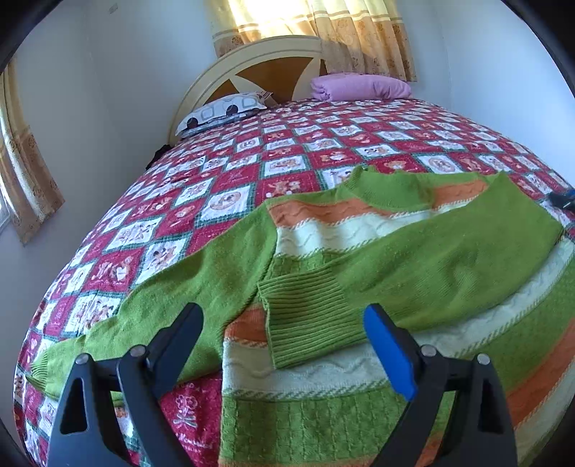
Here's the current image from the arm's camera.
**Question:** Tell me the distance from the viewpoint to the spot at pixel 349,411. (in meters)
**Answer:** 0.098 meters

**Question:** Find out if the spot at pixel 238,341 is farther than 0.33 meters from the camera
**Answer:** No

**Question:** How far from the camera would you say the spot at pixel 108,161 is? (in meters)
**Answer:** 1.203 meters

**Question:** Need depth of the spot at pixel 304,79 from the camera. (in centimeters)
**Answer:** 118.8 centimeters

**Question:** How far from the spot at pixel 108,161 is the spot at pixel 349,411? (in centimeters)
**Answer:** 189.8 centimeters

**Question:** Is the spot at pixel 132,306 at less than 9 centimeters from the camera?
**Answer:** No

